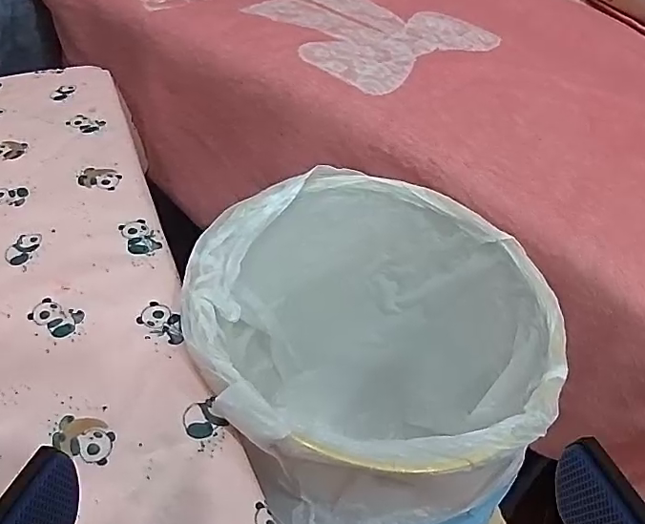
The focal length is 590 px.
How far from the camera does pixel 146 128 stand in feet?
2.208

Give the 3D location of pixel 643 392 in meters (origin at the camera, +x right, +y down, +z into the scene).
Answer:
(0.249, 0.099, 0.404)

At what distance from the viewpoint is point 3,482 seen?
0.257 m

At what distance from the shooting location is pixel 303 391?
22.32 inches

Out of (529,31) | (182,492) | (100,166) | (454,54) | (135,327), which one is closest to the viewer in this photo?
(182,492)

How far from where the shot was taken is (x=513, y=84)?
57.6 cm

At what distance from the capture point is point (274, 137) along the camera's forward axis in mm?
539

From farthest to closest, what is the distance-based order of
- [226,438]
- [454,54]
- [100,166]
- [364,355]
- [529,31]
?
[529,31], [454,54], [364,355], [100,166], [226,438]

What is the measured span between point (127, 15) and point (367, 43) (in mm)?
274

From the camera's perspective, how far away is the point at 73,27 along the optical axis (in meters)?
0.700

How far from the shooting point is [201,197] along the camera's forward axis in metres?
0.648

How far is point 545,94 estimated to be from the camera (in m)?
0.575

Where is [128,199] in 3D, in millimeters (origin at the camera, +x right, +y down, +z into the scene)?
(-144, -48, 424)

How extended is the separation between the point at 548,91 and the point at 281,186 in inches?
13.12

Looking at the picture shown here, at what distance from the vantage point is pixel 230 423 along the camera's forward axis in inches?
12.16

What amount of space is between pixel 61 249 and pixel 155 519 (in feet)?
0.665

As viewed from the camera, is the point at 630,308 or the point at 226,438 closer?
the point at 226,438

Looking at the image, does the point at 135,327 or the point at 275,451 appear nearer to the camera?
the point at 275,451

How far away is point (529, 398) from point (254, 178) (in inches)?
13.73

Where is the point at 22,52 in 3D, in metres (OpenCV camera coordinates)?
(-0.455, -0.325, 0.782)

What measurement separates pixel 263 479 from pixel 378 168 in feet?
0.898

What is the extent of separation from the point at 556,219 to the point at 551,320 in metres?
0.090

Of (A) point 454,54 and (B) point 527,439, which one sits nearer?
(B) point 527,439
